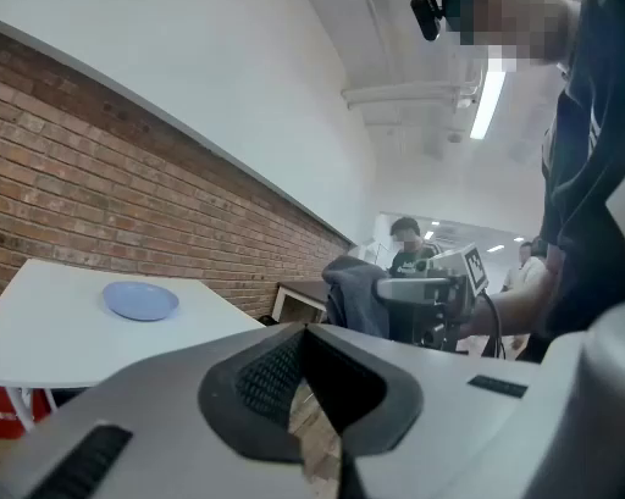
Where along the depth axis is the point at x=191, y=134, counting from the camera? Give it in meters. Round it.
approx. 0.6 metres
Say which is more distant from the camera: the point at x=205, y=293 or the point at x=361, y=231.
the point at x=361, y=231
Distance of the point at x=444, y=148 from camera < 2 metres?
no
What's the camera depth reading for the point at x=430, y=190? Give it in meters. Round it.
approx. 2.8 metres
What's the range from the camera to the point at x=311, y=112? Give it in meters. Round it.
approx. 1.3 metres
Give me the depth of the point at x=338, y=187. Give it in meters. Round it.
approx. 2.0 metres
